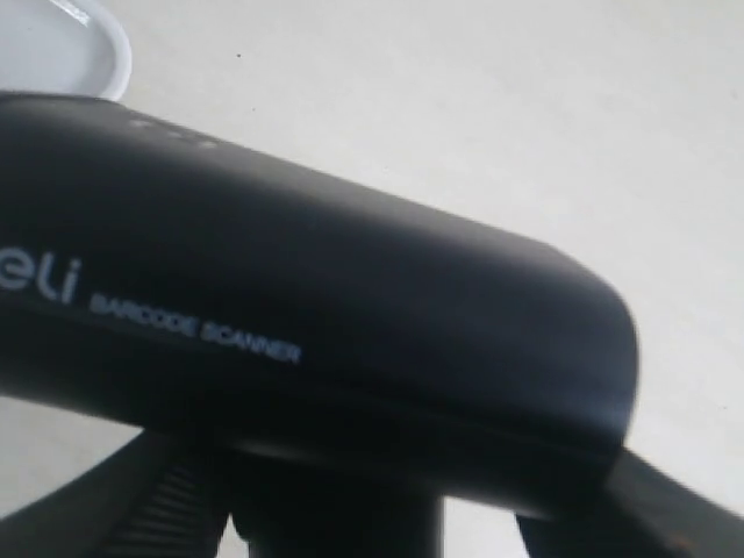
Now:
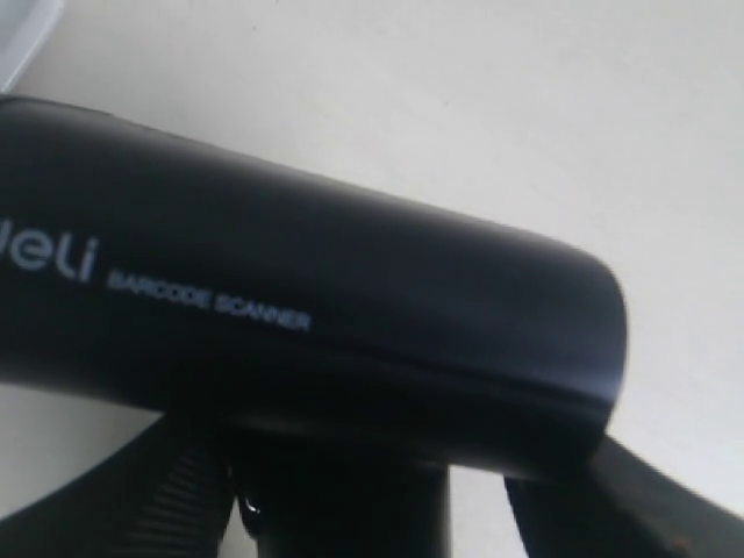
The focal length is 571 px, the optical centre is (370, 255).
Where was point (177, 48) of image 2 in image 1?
[206, 113]
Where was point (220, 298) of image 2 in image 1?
moved
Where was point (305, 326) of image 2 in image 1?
moved
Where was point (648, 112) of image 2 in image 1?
[535, 180]
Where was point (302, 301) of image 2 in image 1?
moved
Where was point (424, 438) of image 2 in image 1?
moved
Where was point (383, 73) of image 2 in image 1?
[348, 140]
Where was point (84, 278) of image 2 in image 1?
moved
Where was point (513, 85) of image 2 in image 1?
[439, 154]
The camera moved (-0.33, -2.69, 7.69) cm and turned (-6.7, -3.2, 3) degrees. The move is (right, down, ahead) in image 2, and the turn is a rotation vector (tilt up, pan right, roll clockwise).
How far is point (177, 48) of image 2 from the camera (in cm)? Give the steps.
Match in image 1: (206, 113)
Lens distortion: small
Without the rotation = (206, 113) rotated by (6.7, 3.2, -3) degrees = (226, 51)
Disparity in x = 226 - 177 = 49 px
Pixels from centre = 226 - 370 = -144 px
Depth = (focal length * move right - pixels from centre * move ahead) / disparity = (571 * (-0.33) - (-144) * 7.69) / 49 = (-188.43 - (-1107.36)) / 49 = 918.93 / 49 = 18.8 cm
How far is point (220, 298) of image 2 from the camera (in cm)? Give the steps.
Match in image 1: it moved, so can't triangulate
Estimated depth: about 6.9 cm
